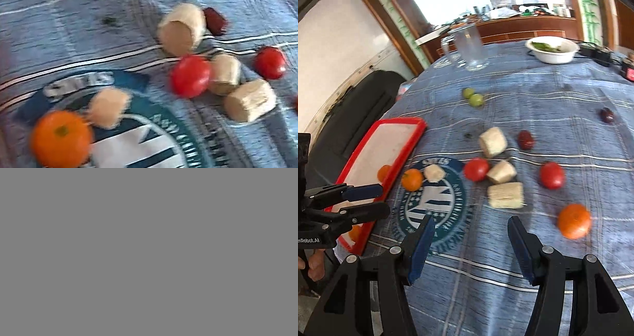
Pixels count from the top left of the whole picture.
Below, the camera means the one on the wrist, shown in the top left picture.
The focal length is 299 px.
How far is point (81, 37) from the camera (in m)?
0.228
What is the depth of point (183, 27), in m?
0.231
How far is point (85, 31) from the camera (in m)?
0.233
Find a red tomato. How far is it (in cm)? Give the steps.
Position in the image: (190, 75)
Edges: (186, 99), (193, 54)
Apparent size = sqrt((193 - 186)**2 + (99 - 54)**2) = 46 px
True size ~ 3.4 cm
Distance from the camera = focal length * true size / apparent size = 299 * 3.4 / 46 = 22.1 cm
